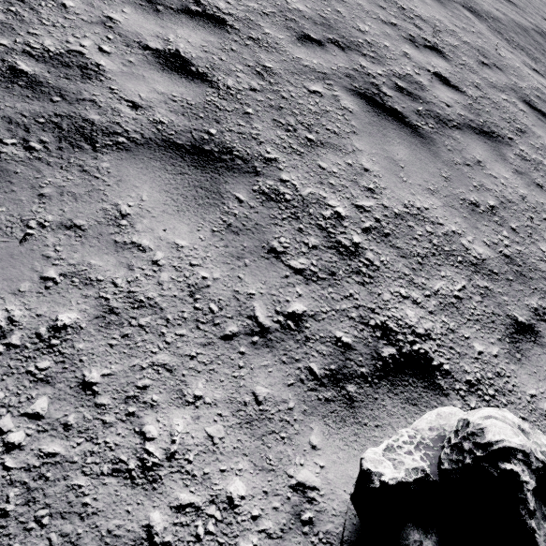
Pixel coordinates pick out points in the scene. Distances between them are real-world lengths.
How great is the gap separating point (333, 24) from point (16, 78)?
4.04 metres

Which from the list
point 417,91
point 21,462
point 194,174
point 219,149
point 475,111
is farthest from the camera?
point 475,111

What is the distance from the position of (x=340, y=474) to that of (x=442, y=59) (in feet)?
20.9

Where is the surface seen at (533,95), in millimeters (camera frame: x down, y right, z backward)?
(-3511, 5142, -5755)

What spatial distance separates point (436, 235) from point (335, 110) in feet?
5.75

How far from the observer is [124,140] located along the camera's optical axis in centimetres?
228

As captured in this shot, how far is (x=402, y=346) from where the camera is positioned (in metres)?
2.12

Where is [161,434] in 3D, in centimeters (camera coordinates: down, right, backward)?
(80, -55, -150)

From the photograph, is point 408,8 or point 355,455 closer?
point 355,455

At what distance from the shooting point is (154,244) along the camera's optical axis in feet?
6.43

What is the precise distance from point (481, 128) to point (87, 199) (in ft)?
16.4

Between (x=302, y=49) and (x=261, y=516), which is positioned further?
(x=302, y=49)

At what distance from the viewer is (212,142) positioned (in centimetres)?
253

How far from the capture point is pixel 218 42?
10.6 feet

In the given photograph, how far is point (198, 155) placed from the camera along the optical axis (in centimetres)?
242

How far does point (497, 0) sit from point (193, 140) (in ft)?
43.1

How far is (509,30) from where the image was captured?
7.92 m

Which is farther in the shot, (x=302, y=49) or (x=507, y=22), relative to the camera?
(x=507, y=22)

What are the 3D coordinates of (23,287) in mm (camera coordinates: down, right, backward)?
(75, -1319, -1640)

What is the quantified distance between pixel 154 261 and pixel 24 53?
2.05 m

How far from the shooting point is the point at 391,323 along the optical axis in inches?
86.2

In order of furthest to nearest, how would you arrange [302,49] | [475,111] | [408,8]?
[408,8], [475,111], [302,49]

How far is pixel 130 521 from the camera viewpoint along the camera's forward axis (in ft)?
4.32
